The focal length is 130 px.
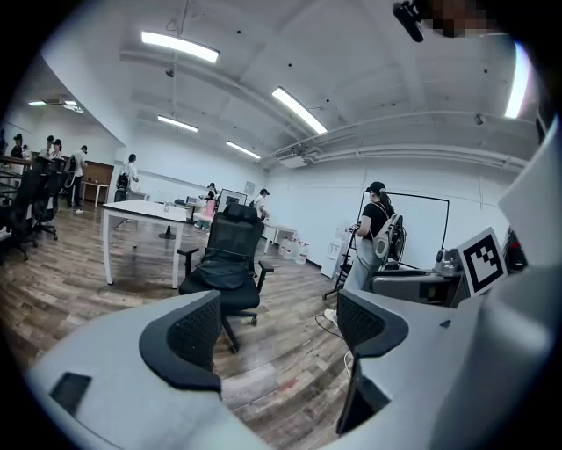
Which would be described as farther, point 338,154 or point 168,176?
point 168,176

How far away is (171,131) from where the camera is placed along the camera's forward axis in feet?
10.86

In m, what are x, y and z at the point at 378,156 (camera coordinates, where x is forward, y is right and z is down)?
(2.156, 1.957, -1.343)

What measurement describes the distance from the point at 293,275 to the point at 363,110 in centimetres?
378.6

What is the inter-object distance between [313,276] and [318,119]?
9.959ft

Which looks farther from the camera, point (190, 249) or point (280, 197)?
point (280, 197)

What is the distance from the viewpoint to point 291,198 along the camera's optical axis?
4526 millimetres

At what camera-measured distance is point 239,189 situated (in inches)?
213.66

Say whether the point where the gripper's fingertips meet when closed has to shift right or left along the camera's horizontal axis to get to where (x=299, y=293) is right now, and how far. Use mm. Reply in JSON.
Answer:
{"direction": "right", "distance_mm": 246}

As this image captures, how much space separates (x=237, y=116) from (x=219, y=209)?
3.00 metres

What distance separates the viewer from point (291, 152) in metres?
3.60

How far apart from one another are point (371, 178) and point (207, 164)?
537.7 cm

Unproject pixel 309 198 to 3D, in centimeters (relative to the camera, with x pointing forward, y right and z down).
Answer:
(391.0, 83.2, -73.2)

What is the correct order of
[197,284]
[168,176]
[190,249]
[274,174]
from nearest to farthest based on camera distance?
[197,284]
[190,249]
[168,176]
[274,174]

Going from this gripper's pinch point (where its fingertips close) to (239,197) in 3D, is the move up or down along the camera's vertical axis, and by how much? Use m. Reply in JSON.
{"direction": "up", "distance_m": 0.471}

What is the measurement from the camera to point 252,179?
5.69 metres

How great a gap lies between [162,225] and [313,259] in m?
4.28

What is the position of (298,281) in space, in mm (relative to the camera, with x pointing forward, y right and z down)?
(2215, 285, 1051)

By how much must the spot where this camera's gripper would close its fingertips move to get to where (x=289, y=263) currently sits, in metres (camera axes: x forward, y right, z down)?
(3.017, 0.171, 0.941)

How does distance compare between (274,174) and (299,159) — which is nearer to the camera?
(299,159)

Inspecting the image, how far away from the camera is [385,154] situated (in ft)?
6.61

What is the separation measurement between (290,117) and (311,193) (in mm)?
2178

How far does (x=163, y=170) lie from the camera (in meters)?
3.55

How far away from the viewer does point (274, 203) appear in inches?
205.44

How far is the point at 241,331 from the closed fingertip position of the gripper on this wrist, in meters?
1.23

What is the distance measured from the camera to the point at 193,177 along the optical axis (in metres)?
4.26

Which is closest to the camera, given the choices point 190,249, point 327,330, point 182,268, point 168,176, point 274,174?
point 190,249
